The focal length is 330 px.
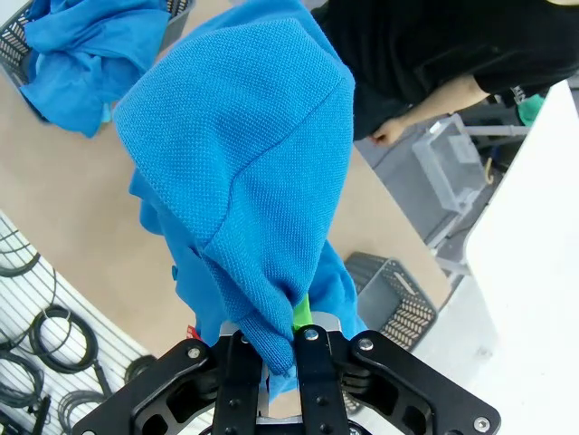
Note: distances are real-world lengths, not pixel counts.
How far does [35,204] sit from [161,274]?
278 millimetres

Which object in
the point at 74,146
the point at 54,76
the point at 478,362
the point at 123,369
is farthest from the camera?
the point at 478,362

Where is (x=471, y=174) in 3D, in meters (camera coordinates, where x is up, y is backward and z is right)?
(0.323, -1.944, 1.185)

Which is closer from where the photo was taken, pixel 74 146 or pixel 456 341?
pixel 74 146

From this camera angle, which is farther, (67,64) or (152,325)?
(152,325)

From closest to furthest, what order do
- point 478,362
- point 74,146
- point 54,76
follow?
point 54,76 → point 74,146 → point 478,362

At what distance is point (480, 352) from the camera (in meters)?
1.601

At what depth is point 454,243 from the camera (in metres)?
1.984

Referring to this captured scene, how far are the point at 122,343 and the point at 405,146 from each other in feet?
5.580

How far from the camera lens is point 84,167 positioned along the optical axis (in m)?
0.496

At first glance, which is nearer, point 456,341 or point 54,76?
point 54,76

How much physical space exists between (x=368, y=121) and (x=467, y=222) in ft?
5.065

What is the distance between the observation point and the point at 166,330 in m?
0.577

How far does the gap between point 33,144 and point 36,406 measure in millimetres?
642

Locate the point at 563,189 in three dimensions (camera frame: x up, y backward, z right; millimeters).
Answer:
(145, -1083, 1181)

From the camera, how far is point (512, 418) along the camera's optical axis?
1.217m

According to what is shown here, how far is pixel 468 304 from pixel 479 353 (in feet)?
1.384

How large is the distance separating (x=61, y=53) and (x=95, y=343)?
0.620m

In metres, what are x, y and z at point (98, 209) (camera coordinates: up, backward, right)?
(0.024, -0.513, -0.347)

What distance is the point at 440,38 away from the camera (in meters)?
0.498

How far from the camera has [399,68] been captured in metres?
0.600

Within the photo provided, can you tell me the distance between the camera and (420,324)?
70.5cm

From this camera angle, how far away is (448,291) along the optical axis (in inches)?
32.98
